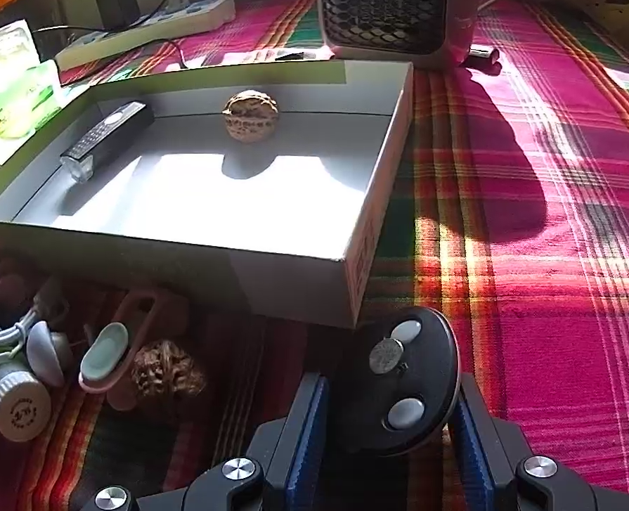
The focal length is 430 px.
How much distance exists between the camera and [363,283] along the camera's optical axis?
0.146 meters

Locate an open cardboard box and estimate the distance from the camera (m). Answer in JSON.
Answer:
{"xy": [161, 247], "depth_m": 0.141}

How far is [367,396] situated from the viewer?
107 millimetres

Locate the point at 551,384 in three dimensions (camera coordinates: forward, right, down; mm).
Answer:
(120, 75, 42)

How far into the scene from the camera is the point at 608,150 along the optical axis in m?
0.199

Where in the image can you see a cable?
(1, 341)

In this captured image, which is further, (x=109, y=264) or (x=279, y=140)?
(x=279, y=140)

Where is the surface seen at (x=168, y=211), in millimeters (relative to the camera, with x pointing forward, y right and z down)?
(209, -74, -22)

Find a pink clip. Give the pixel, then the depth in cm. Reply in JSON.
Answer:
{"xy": [119, 346], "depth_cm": 13.2}

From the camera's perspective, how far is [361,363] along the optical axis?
11.5cm

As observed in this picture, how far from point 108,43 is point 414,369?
54.8cm

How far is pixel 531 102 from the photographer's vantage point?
0.241m

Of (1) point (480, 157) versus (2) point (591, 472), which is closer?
(2) point (591, 472)

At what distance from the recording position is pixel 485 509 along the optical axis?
64 mm

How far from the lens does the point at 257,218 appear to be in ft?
0.631

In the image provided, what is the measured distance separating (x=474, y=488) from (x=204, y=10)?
0.507 m

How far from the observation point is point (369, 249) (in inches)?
5.89

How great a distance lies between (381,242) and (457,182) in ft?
0.172

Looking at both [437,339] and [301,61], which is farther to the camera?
[301,61]

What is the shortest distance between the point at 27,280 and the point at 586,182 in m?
0.294

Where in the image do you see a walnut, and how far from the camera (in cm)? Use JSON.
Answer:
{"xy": [251, 114], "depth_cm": 22.3}
